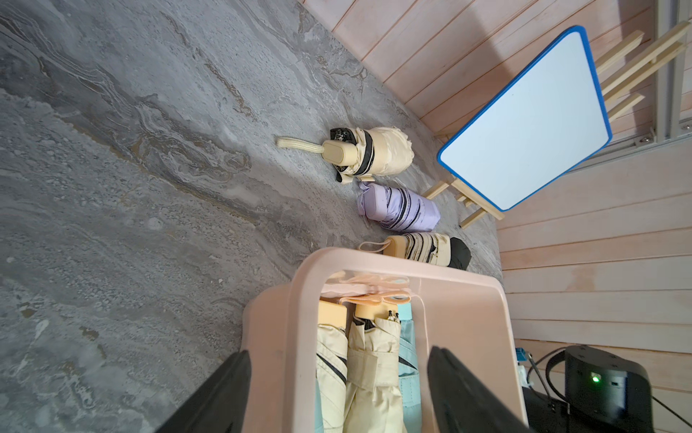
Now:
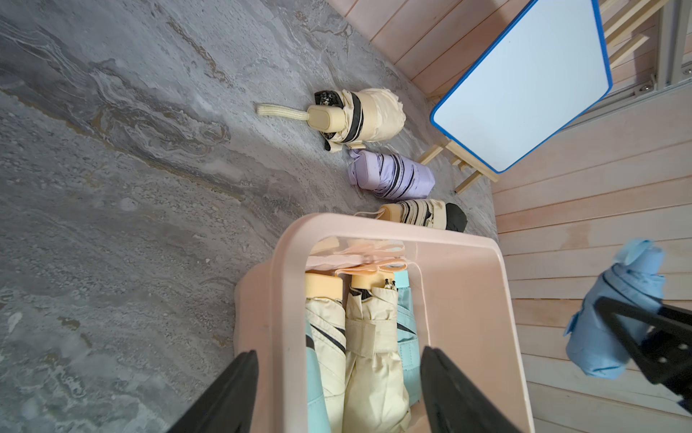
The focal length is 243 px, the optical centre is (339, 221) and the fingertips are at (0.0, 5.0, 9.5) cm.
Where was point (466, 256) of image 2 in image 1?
[469, 293]
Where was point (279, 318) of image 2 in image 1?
[294, 345]
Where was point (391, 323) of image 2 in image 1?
[393, 356]
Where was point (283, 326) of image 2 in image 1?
[297, 353]
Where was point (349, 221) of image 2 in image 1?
[360, 256]
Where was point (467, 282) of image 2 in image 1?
[469, 319]
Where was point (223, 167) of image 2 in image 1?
[243, 193]
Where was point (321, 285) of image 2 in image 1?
[326, 313]
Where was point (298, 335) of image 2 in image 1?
[310, 363]
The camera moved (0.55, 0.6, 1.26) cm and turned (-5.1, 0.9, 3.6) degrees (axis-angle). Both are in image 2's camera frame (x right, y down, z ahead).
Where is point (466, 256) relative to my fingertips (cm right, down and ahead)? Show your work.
In image 1: (469, 293)
Lens distortion: small
Corrected for the turn = (469, 293) rotated by (5.1, -0.9, -3.6) degrees = (465, 262)
Shift in y = 262 - 256 = 6 px, too small to triangulate
Depth ≈ 28.5 cm
Right of the camera ≈ 14.9 cm
Down from the camera ≈ 3.8 cm
From the fingertips = (right, down, depth) - fingertips = (14.9, 3.8, 28.5) - (0.0, 5.0, 9.5) = (14.9, -1.2, 19.0) cm
Between the fingers? no
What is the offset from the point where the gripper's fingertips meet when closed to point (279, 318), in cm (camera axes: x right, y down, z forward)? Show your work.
In image 1: (294, 345)
Lens distortion: small
Corrected for the turn = (294, 345) rotated by (5.1, -0.9, -3.6) degrees = (299, 322)
Shift in x = 299 - 279 = 20 px
Pixels from centre = 299 - 339 = -40 px
Depth = (focal length × move right - pixels from centre × move ahead) / shift = (243 × 0.55 - (-40) × 1.26) / 20 = (133.65 - (-50.4)) / 20 = 184.05 / 20 = 9.2 cm
Right of the camera ≈ -2.3 cm
Down from the camera ≈ 3.4 cm
From the fingertips = (right, down, depth) - fingertips = (-2.3, 3.4, 9.2) - (0.0, 5.0, 9.5) = (-2.3, -1.6, -0.3) cm
Between the fingers? maybe
